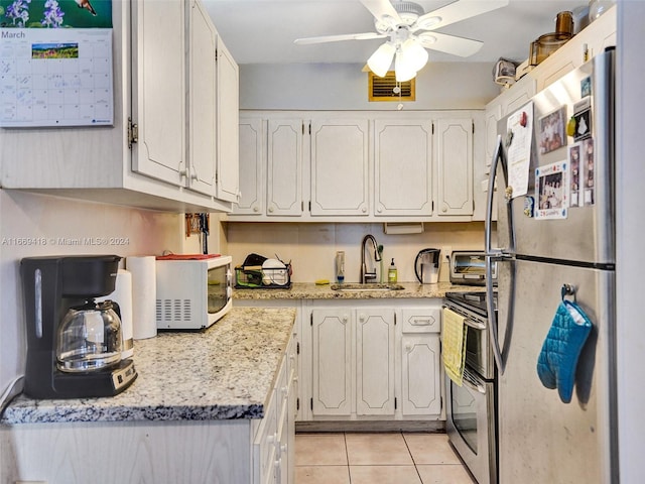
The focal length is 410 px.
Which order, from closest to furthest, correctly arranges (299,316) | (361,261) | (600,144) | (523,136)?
(600,144), (523,136), (299,316), (361,261)

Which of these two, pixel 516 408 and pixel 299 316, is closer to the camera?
pixel 516 408

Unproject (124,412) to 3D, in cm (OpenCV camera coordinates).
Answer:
(-44, 38, 92)

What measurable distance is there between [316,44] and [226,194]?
1432 millimetres

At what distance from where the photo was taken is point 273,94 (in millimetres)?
3098

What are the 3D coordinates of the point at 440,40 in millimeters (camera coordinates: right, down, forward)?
(625, -1061, 2184)

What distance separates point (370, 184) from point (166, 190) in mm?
1979

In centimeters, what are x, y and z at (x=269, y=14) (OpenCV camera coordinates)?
(-31, -131, 239)

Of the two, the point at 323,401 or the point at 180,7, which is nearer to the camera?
the point at 180,7

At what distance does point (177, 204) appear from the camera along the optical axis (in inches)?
65.9

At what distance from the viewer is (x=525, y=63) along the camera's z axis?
2.55 m

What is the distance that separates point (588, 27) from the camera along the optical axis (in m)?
1.86

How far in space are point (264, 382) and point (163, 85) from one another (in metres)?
0.89

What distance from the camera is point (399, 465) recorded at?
2.38 metres

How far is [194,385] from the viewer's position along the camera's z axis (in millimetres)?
1036

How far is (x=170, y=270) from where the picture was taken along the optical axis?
1.65 m

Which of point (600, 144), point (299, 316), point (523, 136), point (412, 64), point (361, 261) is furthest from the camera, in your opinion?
point (361, 261)

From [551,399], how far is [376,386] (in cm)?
166

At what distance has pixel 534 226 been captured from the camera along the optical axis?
1.31 m

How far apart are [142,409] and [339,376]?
2.00m

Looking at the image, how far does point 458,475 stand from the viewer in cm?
227

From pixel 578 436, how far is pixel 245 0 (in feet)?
7.92
